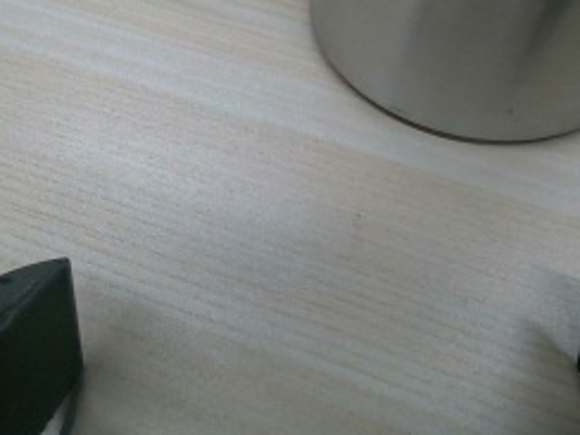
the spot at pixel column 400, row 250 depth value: 10.9 centimeters
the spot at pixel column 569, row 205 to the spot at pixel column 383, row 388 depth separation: 2.0 centimeters
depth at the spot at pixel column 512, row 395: 9.4 centimeters
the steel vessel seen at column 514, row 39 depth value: 9.8 centimeters
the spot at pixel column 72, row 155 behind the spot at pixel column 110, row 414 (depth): 2.9 centimeters
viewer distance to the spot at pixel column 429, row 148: 12.2 centimeters
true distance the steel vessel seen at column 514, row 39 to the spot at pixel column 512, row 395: 6.6 centimeters
